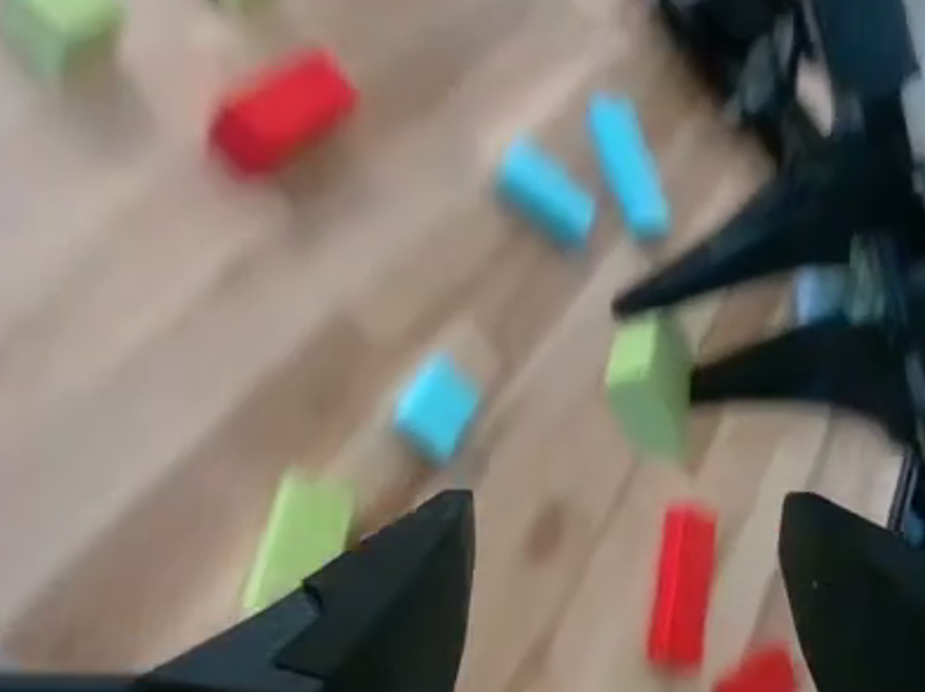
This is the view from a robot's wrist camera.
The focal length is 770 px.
From the camera's viewpoint, would 'go right of the teal cube seen at (438, 401)' be a good hint for finding the green block seen at (57, 5)?
Answer:
No.
If the green block seen at (57, 5) should be pushed away from the teal cube seen at (438, 401), do the fingers go on its right or left side in the camera image?
Answer:
Right.
Rejecting the object shown lower in the frame, which of the green block seen at (57, 5) or the teal cube seen at (438, 401) would be chosen?
Answer:
The green block.
At a constant speed, which of the teal cube seen at (438, 401) or the yellow-green block seen at (648, 370) would the camera reach later if heading straight for it?
Answer:
The teal cube.
